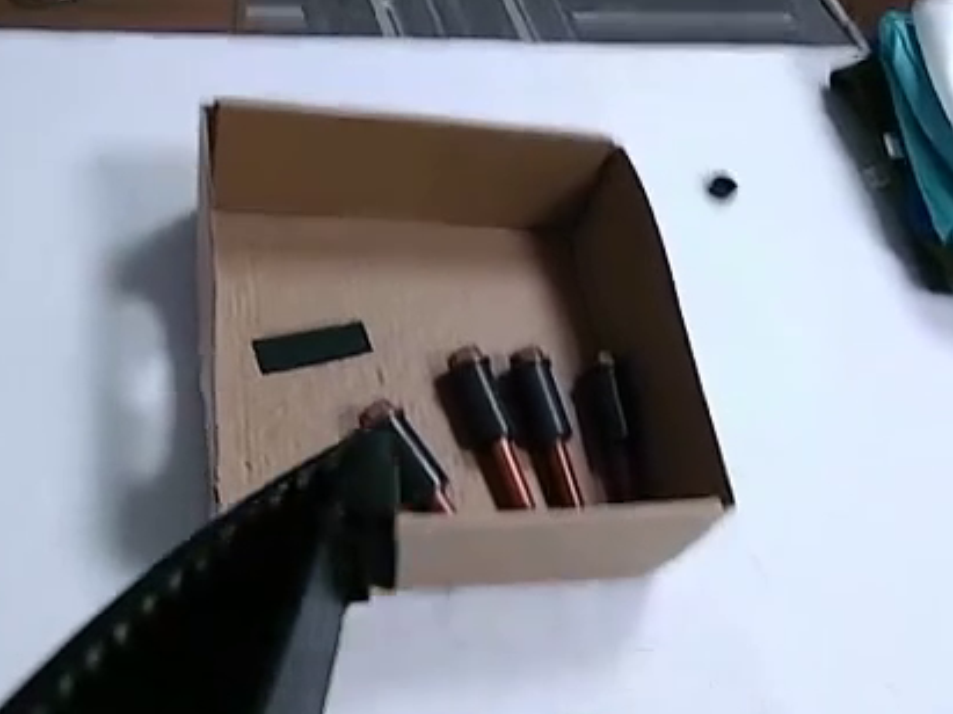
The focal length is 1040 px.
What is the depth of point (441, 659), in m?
0.402
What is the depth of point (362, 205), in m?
0.511
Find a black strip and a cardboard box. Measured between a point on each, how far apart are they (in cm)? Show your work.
Black strip: at (314, 348), depth ≈ 46.6 cm
Cardboard box: at (406, 156), depth ≈ 48.7 cm
Offset across the image ≈ 9.8 cm
Depth offset = 48.7 - 46.6 = 2.1 cm
Straight-line distance = sqrt(offset across the image^2 + depth offset^2) = sqrt(9.8^2 + 2.1^2) = 10.0 cm
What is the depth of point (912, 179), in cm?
63.5
